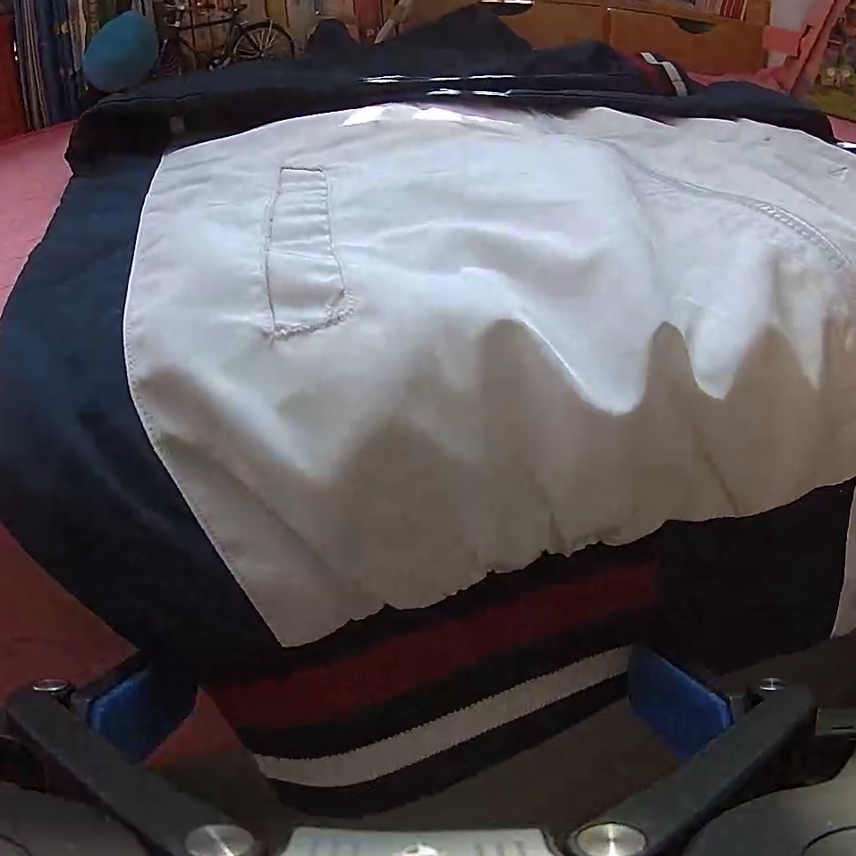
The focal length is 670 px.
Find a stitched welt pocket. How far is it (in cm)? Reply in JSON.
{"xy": [309, 294], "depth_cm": 13.2}
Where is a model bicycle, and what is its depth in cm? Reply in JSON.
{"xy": [199, 36], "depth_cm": 52.1}
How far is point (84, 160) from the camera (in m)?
0.278
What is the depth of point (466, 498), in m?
0.117
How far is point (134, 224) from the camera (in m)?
0.187
